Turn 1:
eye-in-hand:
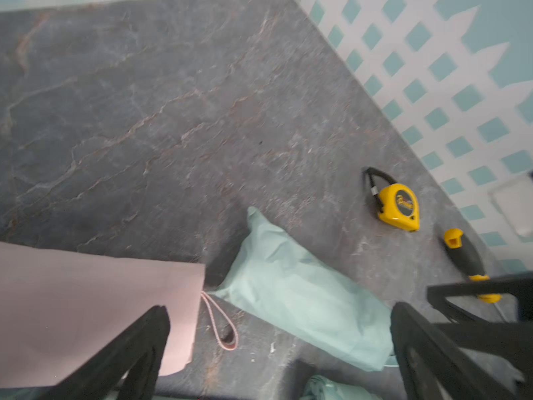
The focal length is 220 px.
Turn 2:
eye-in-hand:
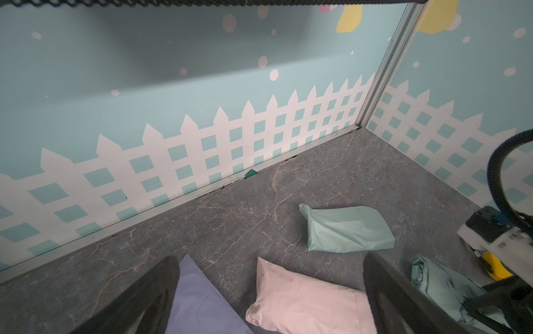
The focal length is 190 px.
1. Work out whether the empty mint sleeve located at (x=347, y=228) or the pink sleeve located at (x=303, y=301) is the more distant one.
the empty mint sleeve
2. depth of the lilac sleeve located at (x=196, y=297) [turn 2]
25.3 cm
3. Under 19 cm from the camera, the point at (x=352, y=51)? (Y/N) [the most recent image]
N
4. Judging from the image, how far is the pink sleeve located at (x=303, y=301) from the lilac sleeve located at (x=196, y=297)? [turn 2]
14.7 cm
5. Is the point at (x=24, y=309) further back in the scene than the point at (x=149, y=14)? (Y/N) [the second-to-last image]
N
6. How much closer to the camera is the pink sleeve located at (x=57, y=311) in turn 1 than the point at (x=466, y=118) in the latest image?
31.7 cm
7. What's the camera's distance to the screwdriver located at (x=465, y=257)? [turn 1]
31.2 cm
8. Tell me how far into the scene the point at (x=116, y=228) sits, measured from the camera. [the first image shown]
20.2 cm
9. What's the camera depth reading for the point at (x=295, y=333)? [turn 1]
20.4 cm
